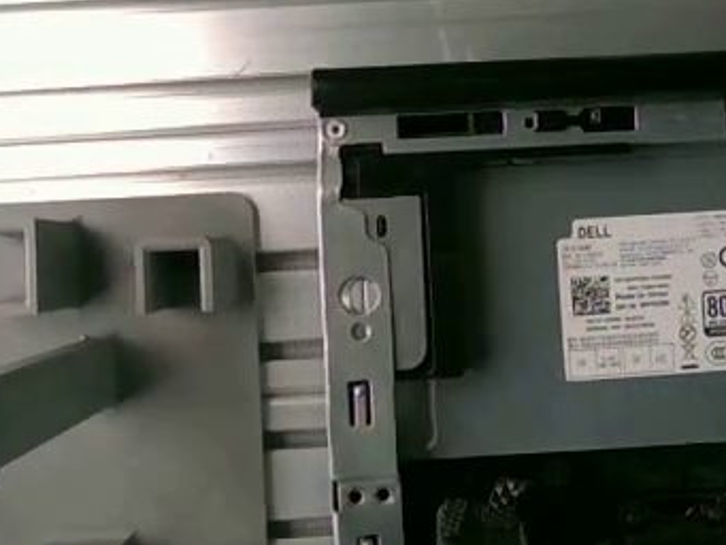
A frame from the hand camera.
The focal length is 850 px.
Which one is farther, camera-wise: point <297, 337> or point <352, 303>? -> point <297, 337>
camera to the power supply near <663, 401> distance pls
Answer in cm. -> 22.0
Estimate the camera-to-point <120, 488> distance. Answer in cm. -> 38.4
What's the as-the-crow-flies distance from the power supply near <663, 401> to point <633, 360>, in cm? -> 1.3
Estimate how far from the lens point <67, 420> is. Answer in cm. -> 33.3
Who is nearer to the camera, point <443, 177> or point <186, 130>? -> point <443, 177>
